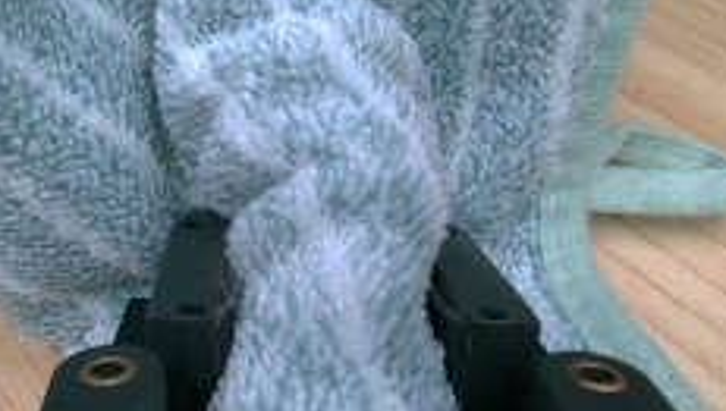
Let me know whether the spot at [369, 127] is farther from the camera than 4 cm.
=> yes
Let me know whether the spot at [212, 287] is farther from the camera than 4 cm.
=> yes
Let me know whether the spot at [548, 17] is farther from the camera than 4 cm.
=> yes
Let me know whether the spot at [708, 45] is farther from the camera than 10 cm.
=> yes
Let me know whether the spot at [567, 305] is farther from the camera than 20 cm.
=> no
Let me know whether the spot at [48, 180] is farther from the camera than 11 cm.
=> no
